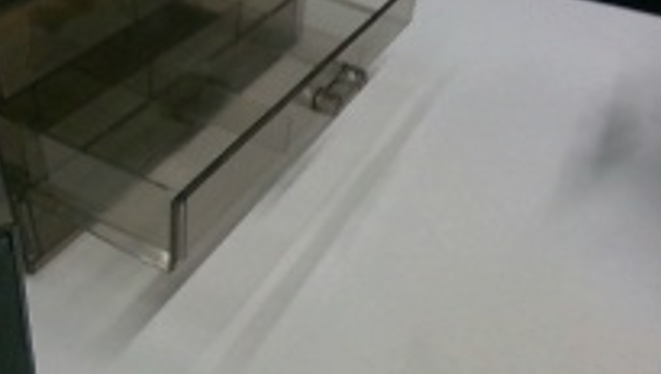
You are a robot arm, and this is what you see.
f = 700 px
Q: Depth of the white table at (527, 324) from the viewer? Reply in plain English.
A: 270 mm from the camera.
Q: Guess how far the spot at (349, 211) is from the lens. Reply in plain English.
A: I'd say 313 mm.
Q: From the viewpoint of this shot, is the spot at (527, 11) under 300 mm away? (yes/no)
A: No
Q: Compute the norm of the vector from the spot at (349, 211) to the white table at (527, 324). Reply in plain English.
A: It comes to 90 mm.
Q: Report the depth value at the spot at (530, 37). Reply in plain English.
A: Somewhere near 472 mm.
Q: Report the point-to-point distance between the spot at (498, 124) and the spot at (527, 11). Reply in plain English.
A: 158 mm or so.
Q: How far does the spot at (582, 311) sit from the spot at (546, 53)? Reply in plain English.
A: I get 224 mm.
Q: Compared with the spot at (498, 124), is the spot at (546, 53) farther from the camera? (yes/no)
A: Yes
